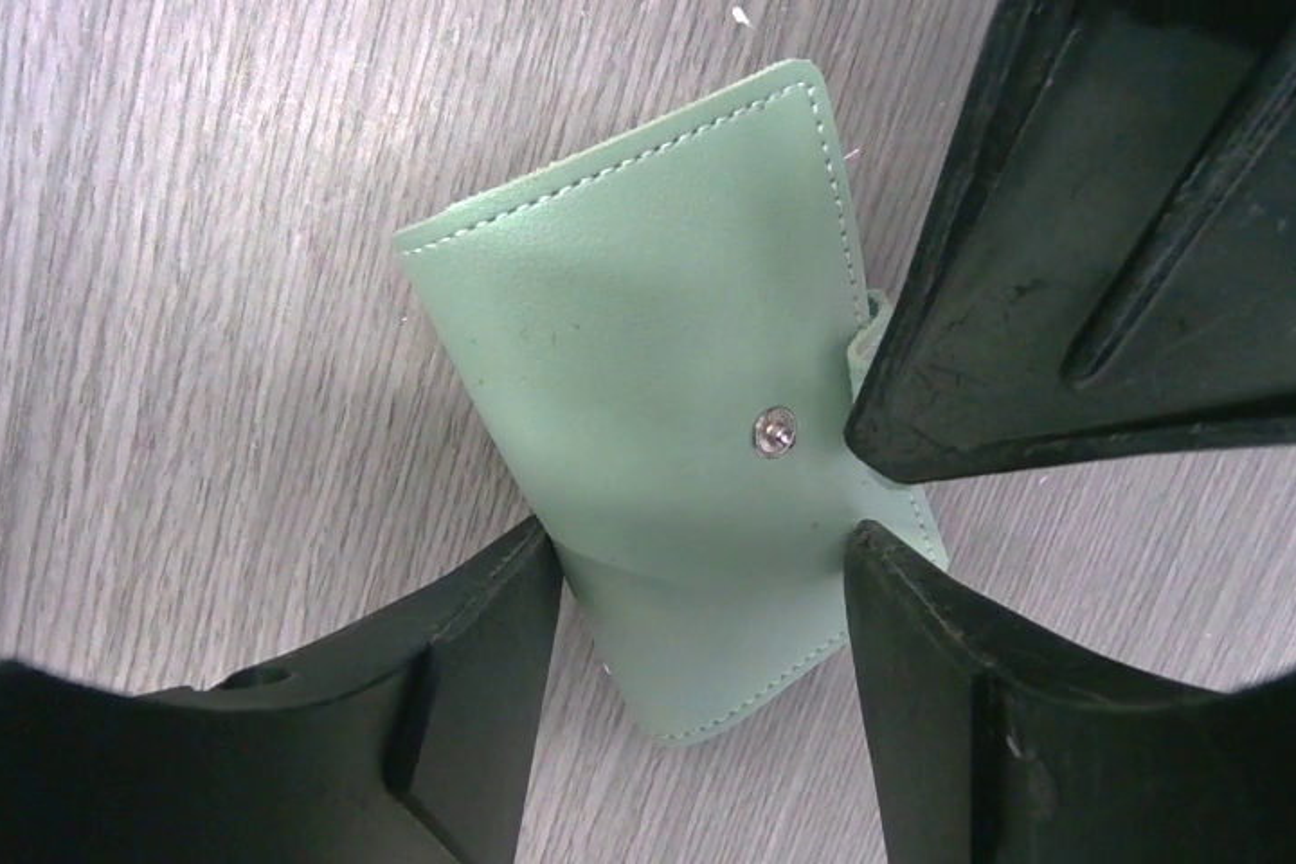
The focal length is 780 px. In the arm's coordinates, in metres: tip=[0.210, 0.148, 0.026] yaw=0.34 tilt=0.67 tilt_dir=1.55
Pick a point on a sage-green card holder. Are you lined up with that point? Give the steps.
Sage-green card holder: at (641, 283)
Where the gripper would land, going straight down: (698, 535)
Offset right in the image ≈ -0.011 m
Offset up in the image ≈ 0.049 m
Image right, in the arm's axes = (cos(yaw), sin(yaw)) = (cos(0.34), sin(0.34)) = (0.943, 0.333)
Image up, in the arm's axes = (-sin(yaw), cos(yaw)) = (-0.333, 0.943)
Move = offset right * image right + offset up * image up = -0.011 * (0.943, 0.333) + 0.049 * (-0.333, 0.943) = (-0.027, 0.043) m
Goal = tip + move = (0.210, 0.148) + (-0.027, 0.043) = (0.183, 0.191) m
Distance to move = sqrt((-0.027)^2 + 0.043^2) = 0.051 m
Lined up (within 0.02 m)? 0.051 >= 0.02, so no
